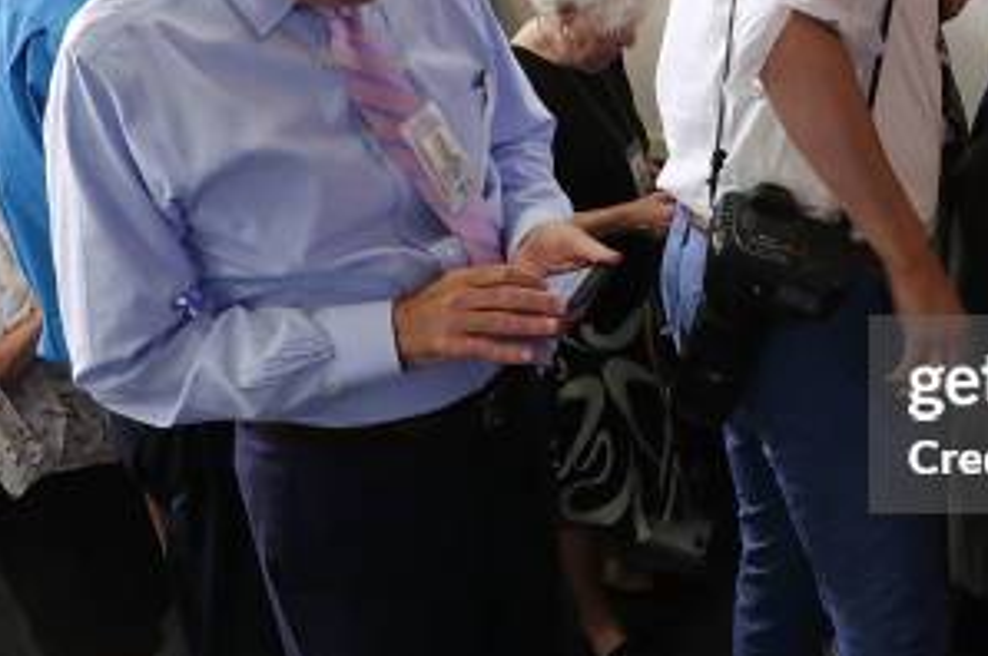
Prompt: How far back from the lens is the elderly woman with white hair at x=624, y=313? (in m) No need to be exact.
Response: 2.8 metres

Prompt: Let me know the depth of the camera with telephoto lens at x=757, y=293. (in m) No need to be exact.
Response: 1.7 metres

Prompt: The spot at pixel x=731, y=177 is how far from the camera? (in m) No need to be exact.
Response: 1.8 metres

